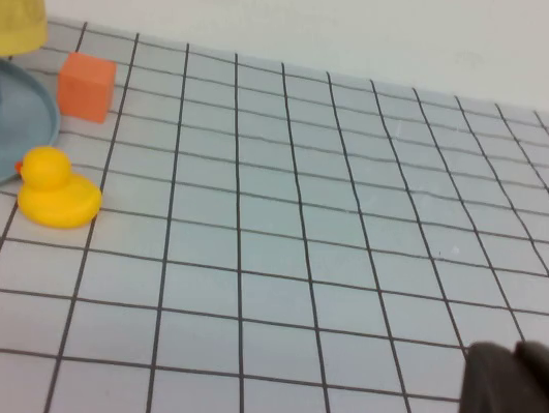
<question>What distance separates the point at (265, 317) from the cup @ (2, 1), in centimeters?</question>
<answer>26.3 cm.</answer>
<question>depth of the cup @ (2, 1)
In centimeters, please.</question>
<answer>40.2 cm.</answer>
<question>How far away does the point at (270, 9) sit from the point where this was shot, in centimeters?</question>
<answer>62.4 cm.</answer>
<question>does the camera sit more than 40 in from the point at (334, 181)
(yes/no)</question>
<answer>No.</answer>
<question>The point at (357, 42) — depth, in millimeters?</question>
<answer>655 mm.</answer>
